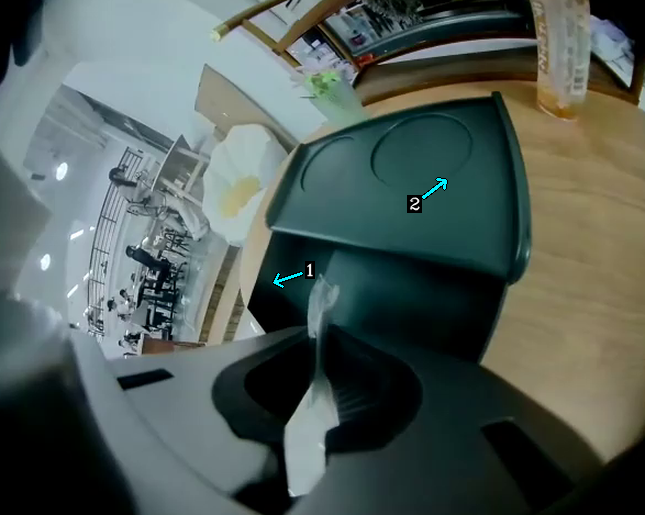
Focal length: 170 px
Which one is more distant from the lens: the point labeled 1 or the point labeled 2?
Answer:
The point labeled 1
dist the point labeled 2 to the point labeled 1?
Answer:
22.6 centimeters
